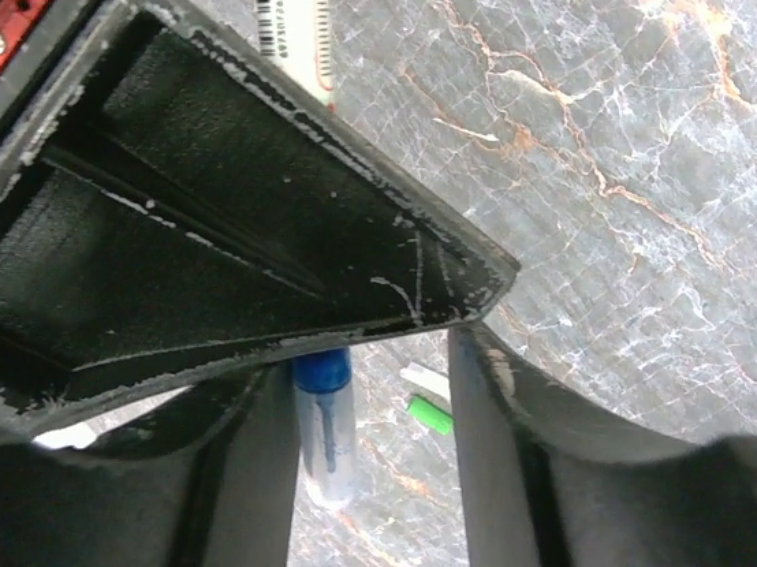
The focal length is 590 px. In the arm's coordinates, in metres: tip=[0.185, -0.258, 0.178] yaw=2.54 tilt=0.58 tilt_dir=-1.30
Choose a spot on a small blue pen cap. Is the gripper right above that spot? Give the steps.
Small blue pen cap: pixel (321, 369)
Spot straight below the gripper: (536, 122)
Gap right in the picture ≈ 0.003 m
Gap up in the picture ≈ 0.009 m (measured in the arm's xy plane; from this camera angle, the point appears below the landing spot)
Picture right, in the arm's axes = (cos(yaw), sin(yaw)) = (cos(2.54), sin(2.54)) = (-0.824, 0.566)
Picture up, in the arm's axes = (-sin(yaw), cos(yaw)) = (-0.566, -0.824)
Move = gap right * picture right + gap up * picture up = 0.003 * (-0.824, 0.566) + 0.009 * (-0.566, -0.824) = (-0.008, -0.006) m
Target = tip + move = (0.185, -0.258) + (-0.008, -0.006) = (0.177, -0.264) m
Distance to move = sqrt((-0.008)^2 + (-0.006)^2) = 0.010 m
Lined up (within 0.02 m)? 0.010 < 0.02, so yes
